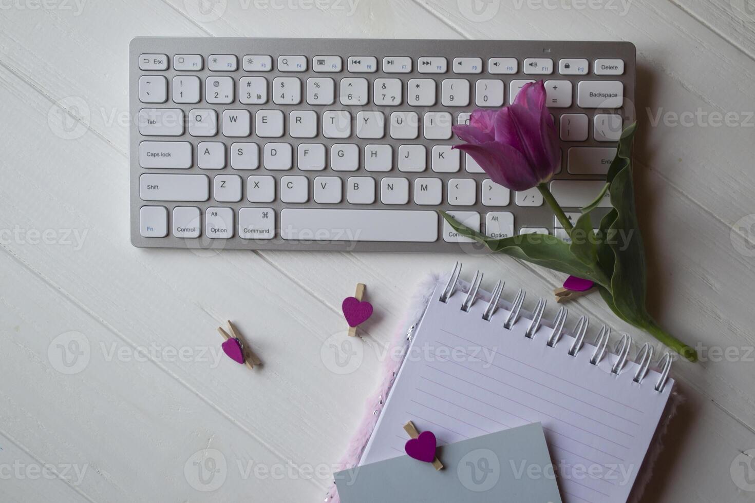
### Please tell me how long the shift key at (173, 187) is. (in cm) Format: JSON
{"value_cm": 4.0}

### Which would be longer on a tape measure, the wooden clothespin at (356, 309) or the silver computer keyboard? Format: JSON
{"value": "silver computer keyboard"}

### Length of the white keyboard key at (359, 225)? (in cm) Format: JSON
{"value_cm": 8.9}

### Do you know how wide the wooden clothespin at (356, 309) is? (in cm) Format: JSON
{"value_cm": 1.8}

